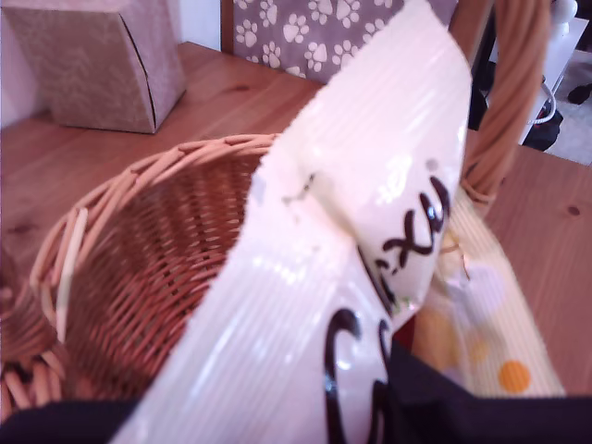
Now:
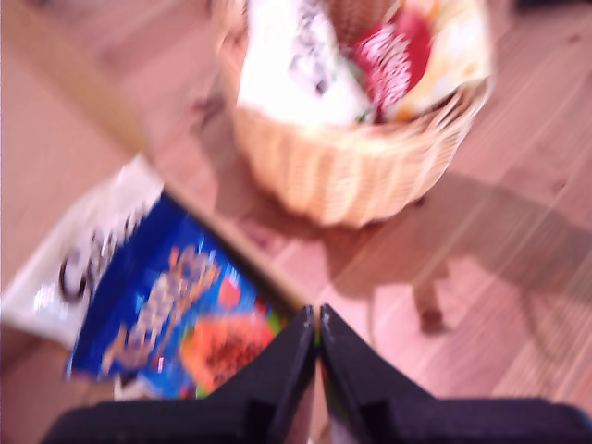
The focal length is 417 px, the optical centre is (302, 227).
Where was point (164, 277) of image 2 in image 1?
out of view
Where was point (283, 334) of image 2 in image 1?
on the gripper
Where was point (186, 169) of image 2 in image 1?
out of view
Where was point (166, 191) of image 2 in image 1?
out of view
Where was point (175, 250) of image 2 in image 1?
out of view
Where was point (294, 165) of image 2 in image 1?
out of view
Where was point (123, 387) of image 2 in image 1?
out of view
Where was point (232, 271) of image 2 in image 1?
out of view
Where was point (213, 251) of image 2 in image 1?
out of view
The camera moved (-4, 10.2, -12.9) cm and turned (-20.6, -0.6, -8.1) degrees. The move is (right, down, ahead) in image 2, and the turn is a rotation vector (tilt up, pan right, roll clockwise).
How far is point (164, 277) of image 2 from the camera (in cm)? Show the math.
Same point in image 1: out of view, so can't triangulate
Depth ≈ 25.0 cm
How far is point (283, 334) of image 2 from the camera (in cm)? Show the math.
Same point in image 1: it moves with the camera, so can't triangulate
Depth ≈ 10.9 cm
